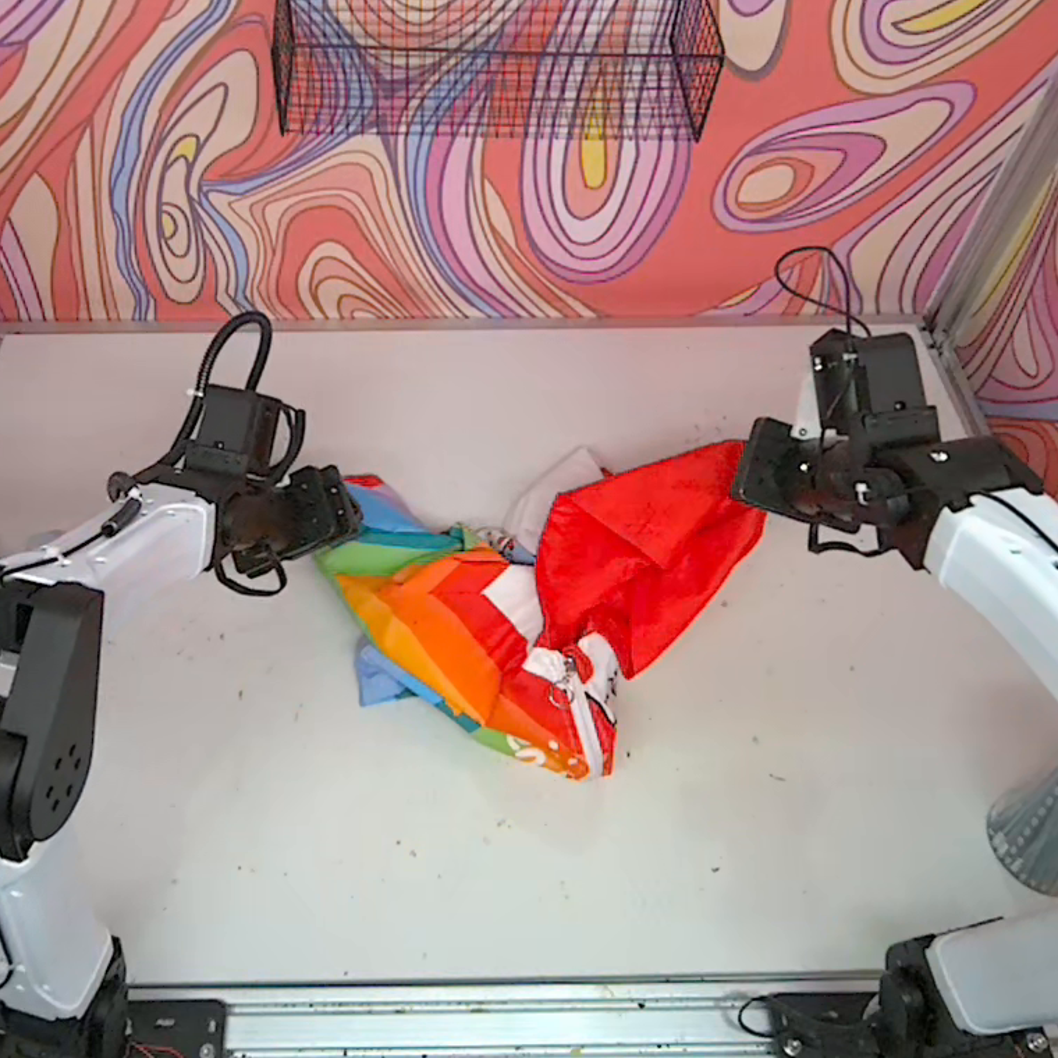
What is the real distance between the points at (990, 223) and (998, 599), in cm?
75.3
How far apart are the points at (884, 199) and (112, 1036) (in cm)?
108.1
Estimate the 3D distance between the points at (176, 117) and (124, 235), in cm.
17.4
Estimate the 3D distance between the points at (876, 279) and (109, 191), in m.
0.90
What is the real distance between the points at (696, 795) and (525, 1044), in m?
0.25
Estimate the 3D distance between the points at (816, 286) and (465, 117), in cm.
48.7
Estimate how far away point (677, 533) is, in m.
0.86
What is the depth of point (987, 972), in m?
0.61
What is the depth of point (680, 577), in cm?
86.4
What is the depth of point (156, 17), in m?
0.97
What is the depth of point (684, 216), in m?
1.16
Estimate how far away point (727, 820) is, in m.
0.86
